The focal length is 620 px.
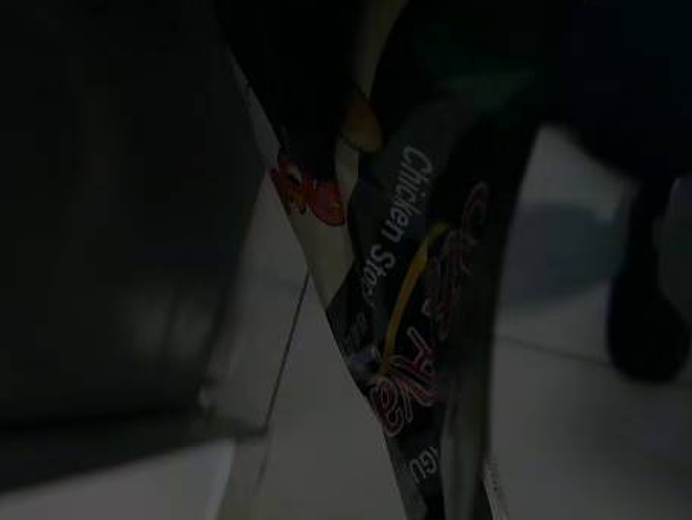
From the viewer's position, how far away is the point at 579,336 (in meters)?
0.57

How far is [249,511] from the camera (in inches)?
26.96

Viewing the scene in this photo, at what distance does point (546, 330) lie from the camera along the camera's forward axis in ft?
1.94

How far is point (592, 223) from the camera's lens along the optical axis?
55.7 centimetres

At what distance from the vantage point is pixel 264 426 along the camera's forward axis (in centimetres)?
70.0

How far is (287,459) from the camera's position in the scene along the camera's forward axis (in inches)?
27.35

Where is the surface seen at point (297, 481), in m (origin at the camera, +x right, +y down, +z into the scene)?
(-0.053, 0.241, 0.691)

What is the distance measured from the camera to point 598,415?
1.833 ft

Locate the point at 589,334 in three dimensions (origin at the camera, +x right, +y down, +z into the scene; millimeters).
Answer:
(218, 66, 565)

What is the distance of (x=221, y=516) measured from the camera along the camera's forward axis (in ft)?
2.23

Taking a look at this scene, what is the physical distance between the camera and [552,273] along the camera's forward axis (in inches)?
23.27
